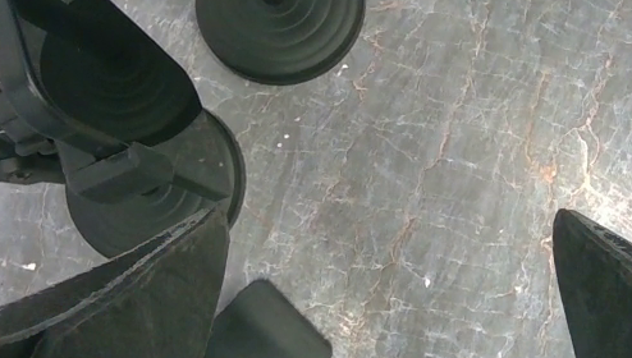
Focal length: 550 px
camera-to-spot at pixel (529, 322) distance - 34.1 centimetres
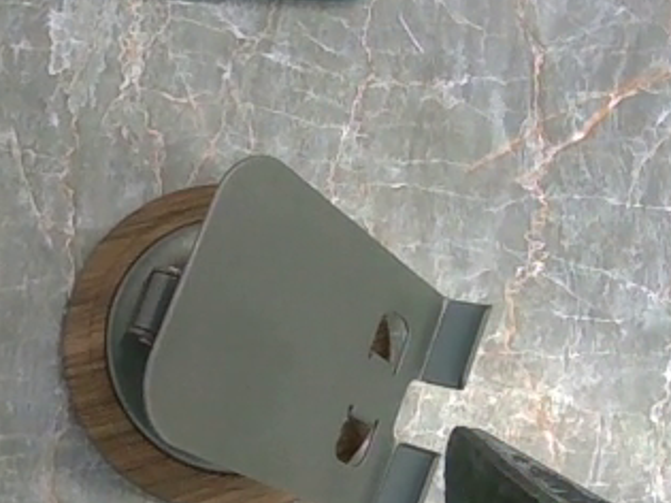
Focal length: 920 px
camera-to-spot at pixel (54, 284) distance - 25.3 centimetres
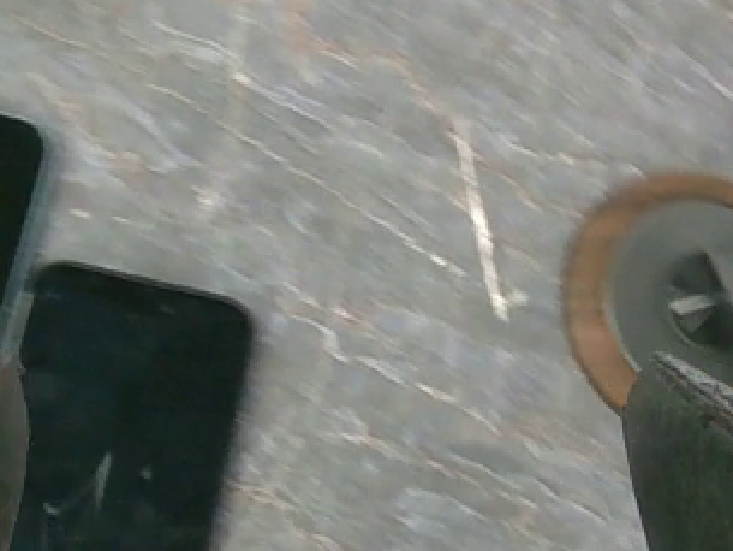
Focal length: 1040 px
camera-to-spot at pixel (318, 412) distance - 32.3 centimetres
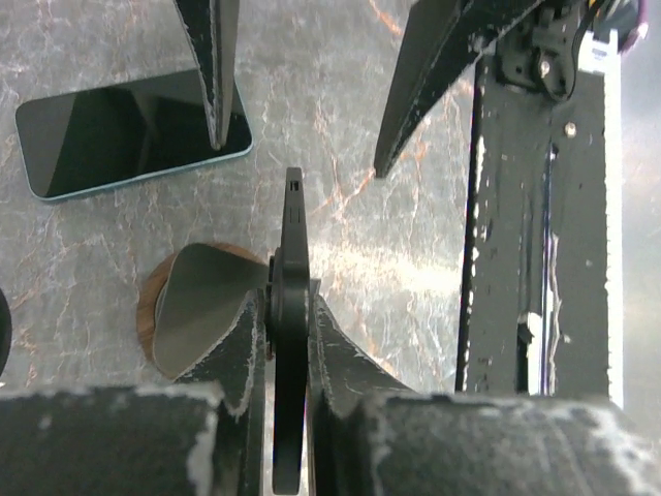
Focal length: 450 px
camera-to-spot at pixel (151, 224) distance - 28.7 centimetres
